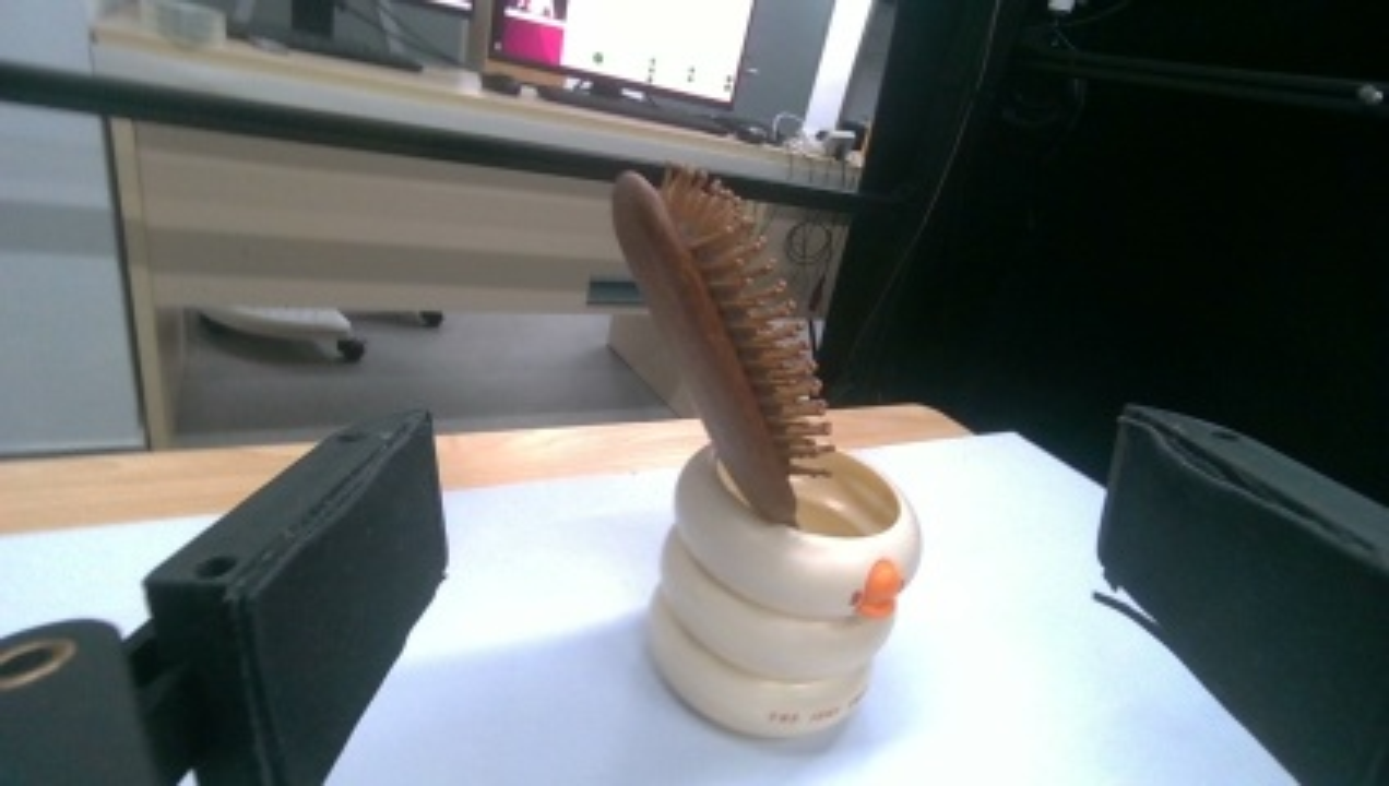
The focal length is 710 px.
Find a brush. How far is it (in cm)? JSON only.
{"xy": [715, 299], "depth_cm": 20.9}
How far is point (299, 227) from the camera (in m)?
1.247
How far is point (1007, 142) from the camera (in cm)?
143.7
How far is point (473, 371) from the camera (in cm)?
193.2
